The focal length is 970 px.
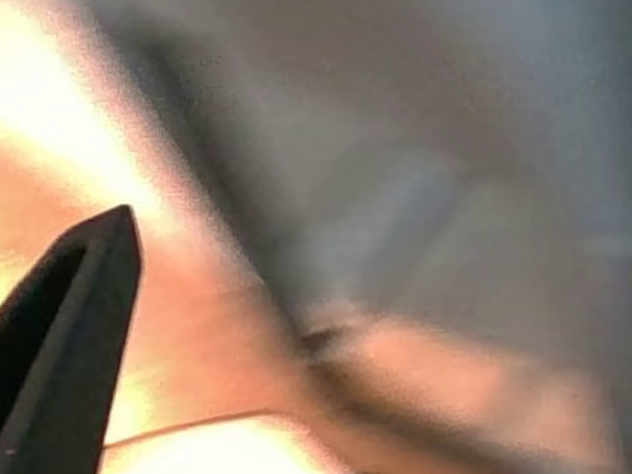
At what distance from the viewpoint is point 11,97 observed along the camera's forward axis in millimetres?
1358

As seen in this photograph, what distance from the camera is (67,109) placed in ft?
4.267

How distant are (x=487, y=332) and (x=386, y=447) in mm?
143

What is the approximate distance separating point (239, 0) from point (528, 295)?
0.646m

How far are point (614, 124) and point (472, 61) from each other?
0.147 feet

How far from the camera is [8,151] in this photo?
50.90 inches

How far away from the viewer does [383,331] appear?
3.092ft

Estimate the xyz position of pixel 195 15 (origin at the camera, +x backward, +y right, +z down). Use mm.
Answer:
(-366, -43, -81)

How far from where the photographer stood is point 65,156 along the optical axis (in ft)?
4.089

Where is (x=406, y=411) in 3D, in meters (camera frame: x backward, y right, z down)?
(-0.884, 0.085, 0.160)

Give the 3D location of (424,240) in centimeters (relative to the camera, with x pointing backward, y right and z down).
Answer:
(-98.9, 11.3, 0.5)

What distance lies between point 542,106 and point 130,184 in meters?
0.976

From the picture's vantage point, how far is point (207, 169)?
24.80 inches

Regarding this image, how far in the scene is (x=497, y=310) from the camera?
0.912 metres

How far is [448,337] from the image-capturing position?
0.914m

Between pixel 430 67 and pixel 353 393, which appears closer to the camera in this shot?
pixel 430 67

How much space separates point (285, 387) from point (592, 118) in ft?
2.370

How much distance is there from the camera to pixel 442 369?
89.7 centimetres

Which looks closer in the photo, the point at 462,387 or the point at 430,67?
the point at 430,67

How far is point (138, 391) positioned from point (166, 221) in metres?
0.220
